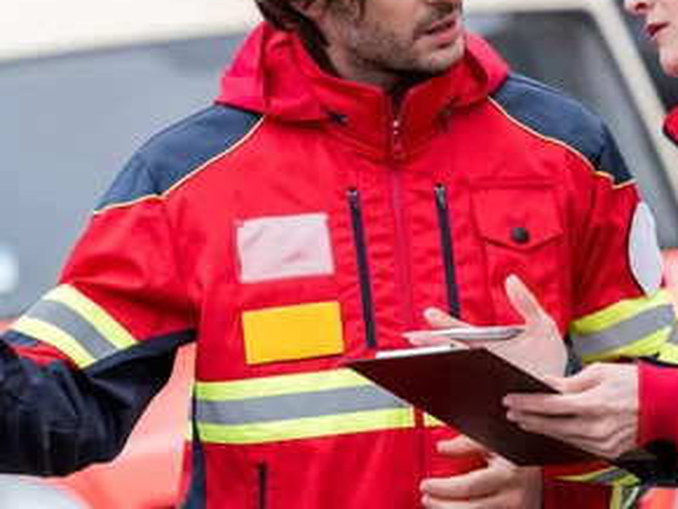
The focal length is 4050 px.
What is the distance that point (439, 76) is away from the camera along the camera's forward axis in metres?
5.40

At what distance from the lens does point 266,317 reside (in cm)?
533

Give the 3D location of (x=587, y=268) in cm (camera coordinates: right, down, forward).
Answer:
(35, 2, 563)

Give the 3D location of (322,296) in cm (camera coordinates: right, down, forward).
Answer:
(-2, 6, 534)

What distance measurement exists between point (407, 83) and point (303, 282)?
0.36m

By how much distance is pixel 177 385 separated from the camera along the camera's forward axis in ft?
27.7

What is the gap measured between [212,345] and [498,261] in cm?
40

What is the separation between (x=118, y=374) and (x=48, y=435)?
27 cm

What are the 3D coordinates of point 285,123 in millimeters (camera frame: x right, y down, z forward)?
(-73, -177, 5459)

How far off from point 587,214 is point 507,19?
432cm

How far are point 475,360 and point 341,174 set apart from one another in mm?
806

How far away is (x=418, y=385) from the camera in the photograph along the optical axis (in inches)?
190

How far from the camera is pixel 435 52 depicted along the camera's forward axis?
538 centimetres

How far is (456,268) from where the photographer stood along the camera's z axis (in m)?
5.37

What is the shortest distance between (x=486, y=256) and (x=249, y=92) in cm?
41

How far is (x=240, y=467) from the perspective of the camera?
534cm

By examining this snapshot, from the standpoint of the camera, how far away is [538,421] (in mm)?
4803

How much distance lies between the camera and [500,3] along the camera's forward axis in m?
9.92
